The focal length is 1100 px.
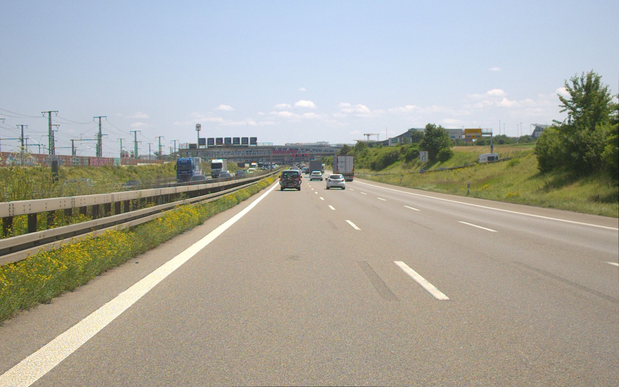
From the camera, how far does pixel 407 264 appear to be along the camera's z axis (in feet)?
60.5

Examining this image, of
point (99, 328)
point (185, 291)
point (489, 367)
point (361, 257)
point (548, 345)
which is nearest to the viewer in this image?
point (489, 367)

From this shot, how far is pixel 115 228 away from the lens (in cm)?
1828

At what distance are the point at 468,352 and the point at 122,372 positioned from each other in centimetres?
301

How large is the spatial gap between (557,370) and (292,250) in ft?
43.3

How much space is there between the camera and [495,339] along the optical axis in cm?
1021

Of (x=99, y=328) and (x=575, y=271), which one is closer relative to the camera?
(x=99, y=328)

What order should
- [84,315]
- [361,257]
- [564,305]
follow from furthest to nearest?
[361,257], [564,305], [84,315]

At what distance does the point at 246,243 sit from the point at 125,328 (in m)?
12.9

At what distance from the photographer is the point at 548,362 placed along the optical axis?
9004mm

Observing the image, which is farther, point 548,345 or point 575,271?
point 575,271

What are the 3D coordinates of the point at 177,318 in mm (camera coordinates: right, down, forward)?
(-1362, 1340, 11597)

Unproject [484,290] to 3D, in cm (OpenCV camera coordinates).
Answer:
(231, 131, 1443)

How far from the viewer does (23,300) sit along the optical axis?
1161cm

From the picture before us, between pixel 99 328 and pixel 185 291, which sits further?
pixel 185 291

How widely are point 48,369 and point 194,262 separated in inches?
394

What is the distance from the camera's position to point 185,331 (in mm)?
10609

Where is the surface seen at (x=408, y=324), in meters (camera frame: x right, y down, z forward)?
(1.03, 1.36, 11.23)

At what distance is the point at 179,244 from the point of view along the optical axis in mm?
23282

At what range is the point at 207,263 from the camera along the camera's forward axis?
18.5 metres

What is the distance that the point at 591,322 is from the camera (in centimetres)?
1143

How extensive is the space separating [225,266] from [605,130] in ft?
211

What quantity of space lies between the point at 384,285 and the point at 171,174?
18808mm
